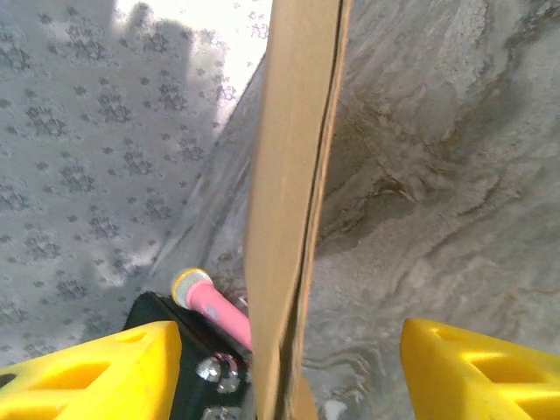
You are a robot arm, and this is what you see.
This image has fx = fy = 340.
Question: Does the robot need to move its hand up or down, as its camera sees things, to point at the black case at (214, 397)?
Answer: down

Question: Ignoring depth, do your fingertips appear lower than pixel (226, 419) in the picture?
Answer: no

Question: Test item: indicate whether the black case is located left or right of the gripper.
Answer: left

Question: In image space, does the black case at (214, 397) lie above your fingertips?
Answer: no

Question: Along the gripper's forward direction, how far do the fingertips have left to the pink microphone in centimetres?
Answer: 25.7

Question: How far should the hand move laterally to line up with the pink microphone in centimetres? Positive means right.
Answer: -11.2

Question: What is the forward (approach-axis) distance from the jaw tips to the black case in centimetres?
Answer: 13.9

